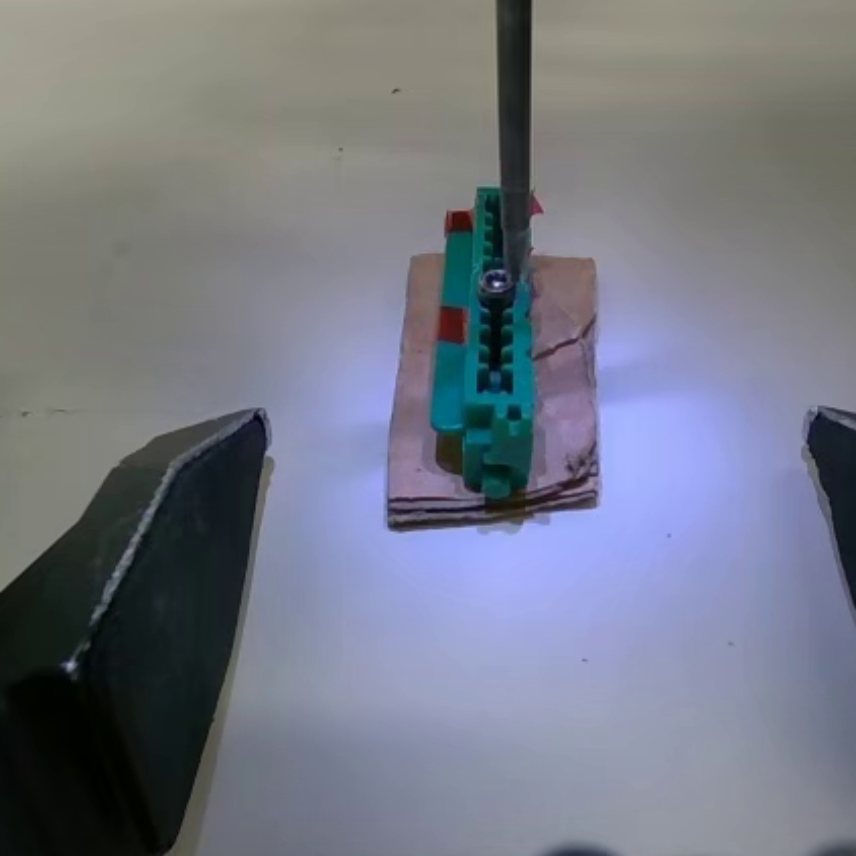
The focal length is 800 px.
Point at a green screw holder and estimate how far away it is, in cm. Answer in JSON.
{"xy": [483, 376], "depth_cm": 9.5}
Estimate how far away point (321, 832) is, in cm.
7.9
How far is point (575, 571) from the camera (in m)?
0.097
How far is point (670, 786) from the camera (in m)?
0.080
